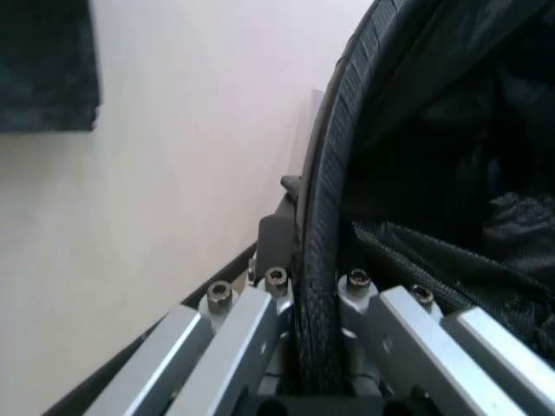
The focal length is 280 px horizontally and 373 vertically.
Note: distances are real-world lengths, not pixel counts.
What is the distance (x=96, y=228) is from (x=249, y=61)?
43.6cm

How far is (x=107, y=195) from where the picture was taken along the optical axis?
0.46 meters

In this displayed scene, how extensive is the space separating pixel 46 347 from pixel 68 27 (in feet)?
1.18

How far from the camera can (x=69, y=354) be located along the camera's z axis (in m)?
0.47

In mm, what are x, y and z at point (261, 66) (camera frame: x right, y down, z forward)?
(-36, -280, 730)

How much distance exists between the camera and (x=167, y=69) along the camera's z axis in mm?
500

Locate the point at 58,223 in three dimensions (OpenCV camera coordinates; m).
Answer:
(-0.319, 0.015, 0.410)

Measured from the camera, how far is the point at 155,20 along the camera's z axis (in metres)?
0.46

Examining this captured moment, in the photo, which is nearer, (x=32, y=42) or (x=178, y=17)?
(x=32, y=42)

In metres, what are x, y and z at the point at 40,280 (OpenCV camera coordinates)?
(-0.343, 0.077, 0.406)

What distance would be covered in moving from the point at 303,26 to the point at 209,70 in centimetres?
41.3

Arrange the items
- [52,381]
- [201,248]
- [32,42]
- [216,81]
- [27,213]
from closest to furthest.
[32,42], [27,213], [52,381], [216,81], [201,248]

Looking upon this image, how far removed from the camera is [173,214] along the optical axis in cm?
59.5

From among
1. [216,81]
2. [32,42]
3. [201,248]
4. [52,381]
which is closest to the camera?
[32,42]

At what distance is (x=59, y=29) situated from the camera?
0.30 m

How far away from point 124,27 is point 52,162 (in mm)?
180

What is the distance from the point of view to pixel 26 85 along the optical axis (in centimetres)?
29.6

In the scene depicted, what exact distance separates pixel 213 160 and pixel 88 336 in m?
0.36

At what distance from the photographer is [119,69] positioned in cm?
42.9

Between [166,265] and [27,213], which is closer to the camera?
[27,213]

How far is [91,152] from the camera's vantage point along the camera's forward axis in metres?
0.43

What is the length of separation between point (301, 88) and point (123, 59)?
624mm

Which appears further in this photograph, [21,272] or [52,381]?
[52,381]
